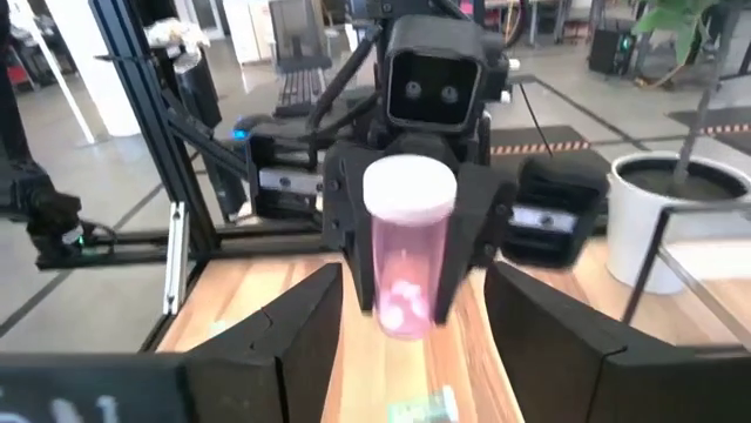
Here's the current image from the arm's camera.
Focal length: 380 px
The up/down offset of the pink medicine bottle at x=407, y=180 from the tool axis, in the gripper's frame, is 0.027 meters up.
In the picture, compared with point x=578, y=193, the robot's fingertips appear lower.
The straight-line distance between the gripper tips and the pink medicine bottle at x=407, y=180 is 0.028 meters.
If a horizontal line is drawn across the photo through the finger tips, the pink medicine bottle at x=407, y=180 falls above it.
